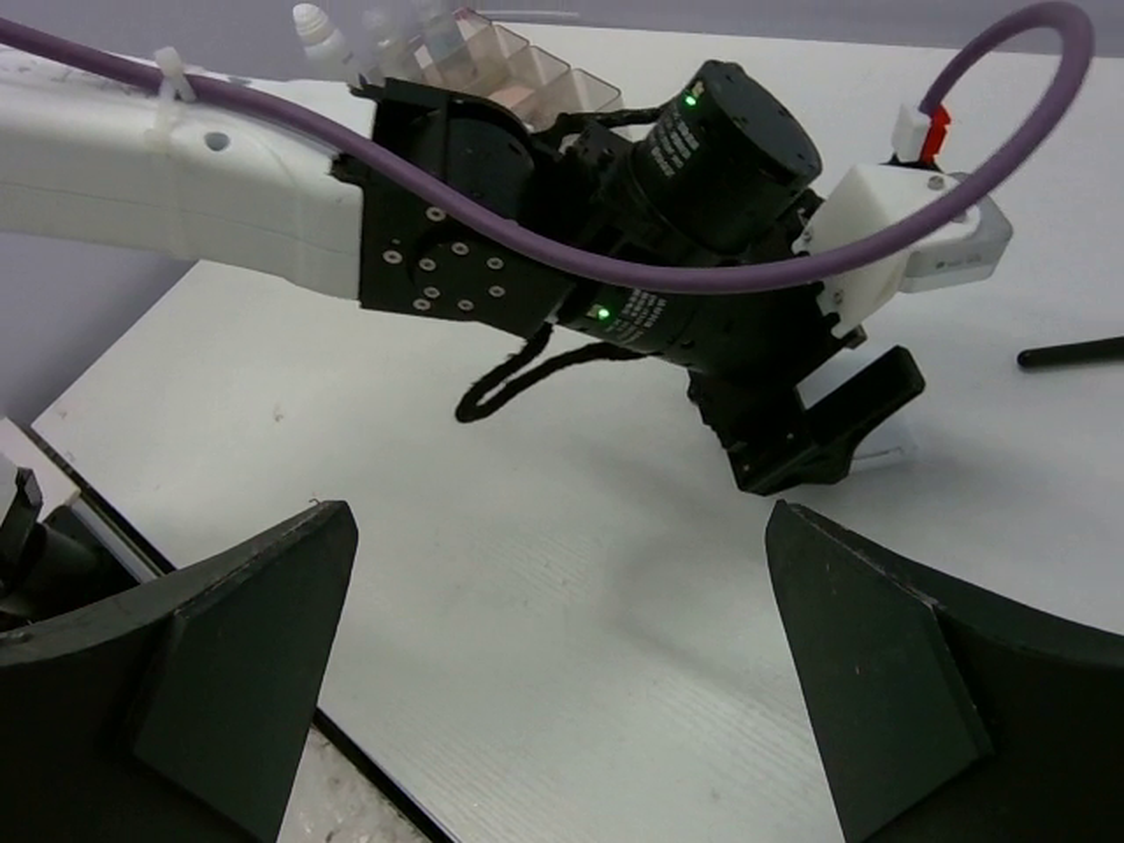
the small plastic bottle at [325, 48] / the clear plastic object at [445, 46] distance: 0.13 m.
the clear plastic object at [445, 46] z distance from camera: 0.73 m.
